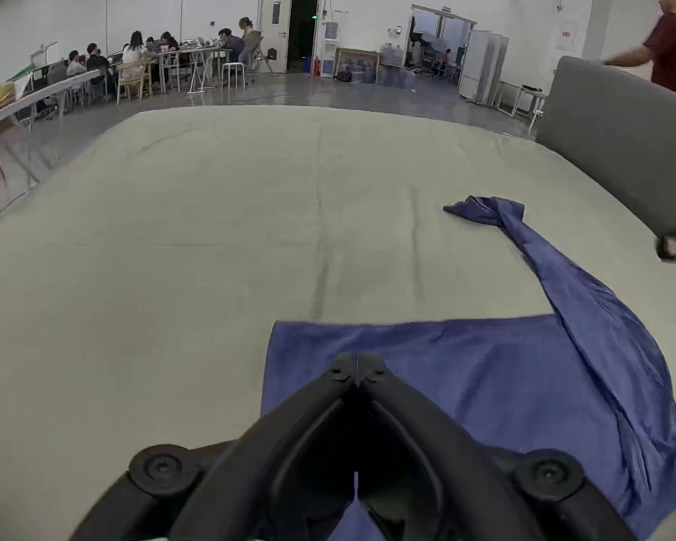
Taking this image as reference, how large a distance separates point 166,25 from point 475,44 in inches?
298.00

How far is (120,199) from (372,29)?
7.026 metres

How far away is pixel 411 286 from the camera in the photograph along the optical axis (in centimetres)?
33.9

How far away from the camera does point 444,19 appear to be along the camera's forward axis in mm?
4877

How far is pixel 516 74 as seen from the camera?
528.6cm

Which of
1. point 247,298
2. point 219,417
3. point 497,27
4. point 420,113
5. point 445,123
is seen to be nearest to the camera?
point 219,417

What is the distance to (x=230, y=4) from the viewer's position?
162.39 inches

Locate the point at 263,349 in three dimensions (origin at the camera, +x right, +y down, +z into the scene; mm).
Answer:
(-73, 78, 266)

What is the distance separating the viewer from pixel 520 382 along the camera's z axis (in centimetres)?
24.0

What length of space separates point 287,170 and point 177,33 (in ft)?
25.102

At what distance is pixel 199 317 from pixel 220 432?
12.7 cm

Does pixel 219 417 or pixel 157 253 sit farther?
pixel 157 253

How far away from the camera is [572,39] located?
3.662 meters

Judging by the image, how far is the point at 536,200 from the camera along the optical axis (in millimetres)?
558

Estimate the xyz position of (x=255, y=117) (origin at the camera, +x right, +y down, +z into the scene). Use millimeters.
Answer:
(-285, -502, 819)

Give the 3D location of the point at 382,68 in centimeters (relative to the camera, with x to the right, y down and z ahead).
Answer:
(91.0, -442.0, 502.4)

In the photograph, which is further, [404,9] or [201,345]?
[404,9]

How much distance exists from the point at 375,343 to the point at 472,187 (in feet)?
1.539

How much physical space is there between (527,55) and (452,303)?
886.0 centimetres

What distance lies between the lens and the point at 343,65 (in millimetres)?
5064

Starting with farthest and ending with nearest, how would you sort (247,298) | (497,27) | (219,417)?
(497,27) → (247,298) → (219,417)

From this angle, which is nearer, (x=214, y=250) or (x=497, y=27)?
(x=214, y=250)

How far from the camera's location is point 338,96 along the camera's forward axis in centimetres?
385.6
